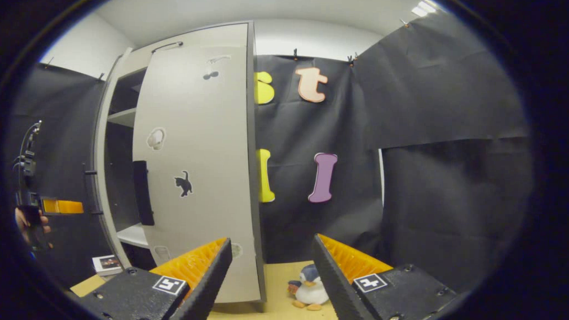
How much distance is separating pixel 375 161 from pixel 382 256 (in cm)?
62.1

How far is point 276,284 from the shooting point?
0.623 m

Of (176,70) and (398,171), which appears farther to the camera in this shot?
(398,171)

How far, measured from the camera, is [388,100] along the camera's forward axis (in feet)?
2.287

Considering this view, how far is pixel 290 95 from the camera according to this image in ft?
3.045

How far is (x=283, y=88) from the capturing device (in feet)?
3.046

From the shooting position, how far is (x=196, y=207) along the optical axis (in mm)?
348

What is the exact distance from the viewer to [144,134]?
0.315 m

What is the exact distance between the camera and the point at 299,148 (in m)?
0.929

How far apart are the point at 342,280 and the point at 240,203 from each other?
0.328 meters

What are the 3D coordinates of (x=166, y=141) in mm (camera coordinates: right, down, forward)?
(-263, -52, 333)

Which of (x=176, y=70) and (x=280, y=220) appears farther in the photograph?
(x=280, y=220)

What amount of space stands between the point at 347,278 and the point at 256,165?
34.0 centimetres

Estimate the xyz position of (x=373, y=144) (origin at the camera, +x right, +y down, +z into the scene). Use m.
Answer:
(0.469, -0.098, 0.844)

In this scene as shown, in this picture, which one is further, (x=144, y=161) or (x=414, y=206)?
(x=414, y=206)

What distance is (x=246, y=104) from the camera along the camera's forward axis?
0.381 meters

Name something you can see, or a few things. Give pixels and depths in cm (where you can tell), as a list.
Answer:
- penguin plush (310, 290): 47.9 cm
- booklet (106, 264)

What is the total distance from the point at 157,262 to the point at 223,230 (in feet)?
0.824
